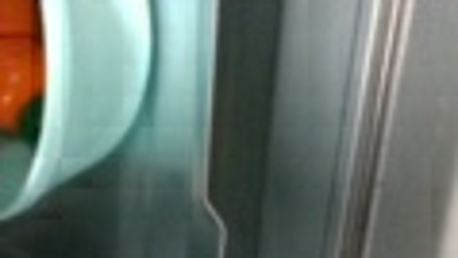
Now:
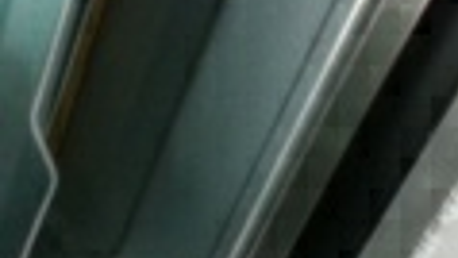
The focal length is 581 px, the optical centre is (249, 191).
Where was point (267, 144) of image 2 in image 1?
[337, 162]
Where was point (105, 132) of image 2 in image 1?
[217, 193]
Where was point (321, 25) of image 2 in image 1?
[347, 72]
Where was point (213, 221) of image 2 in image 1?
[317, 228]
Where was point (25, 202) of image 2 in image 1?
[206, 247]
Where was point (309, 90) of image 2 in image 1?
[354, 117]
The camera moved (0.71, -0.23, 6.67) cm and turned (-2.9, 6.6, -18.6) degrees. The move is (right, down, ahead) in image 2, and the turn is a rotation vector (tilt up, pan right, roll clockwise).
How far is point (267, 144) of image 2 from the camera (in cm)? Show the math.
In image 1: (337, 162)
Lens distortion: small
Without the rotation = (337, 162) rotated by (2.9, -6.6, 18.6) degrees = (280, 152)
Shift in x = 280 - 267 = 13 px
Pixels from centre = 280 - 249 = 31 px
Depth = (focal length · move right - pixels from centre · move ahead) / shift = (581 · 0.71 - 31 · 6.67) / 13 = (412.51 - 206.77) / 13 = 205.74 / 13 = 15.8 cm
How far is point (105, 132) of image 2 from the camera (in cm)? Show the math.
In image 1: (217, 193)
Lens distortion: small
Without the rotation = (217, 193) rotated by (2.9, -6.6, 18.6) degrees = (156, 143)
Shift in x = 156 - 105 = 51 px
Pixels from centre = 156 - 249 = -93 px
Depth = (focal length · move right - pixels from centre · move ahead) / shift = (581 · 0.71 - (-93) · 6.67) / 51 = (412.51 - (-620.31)) / 51 = 1032.82 / 51 = 20.3 cm
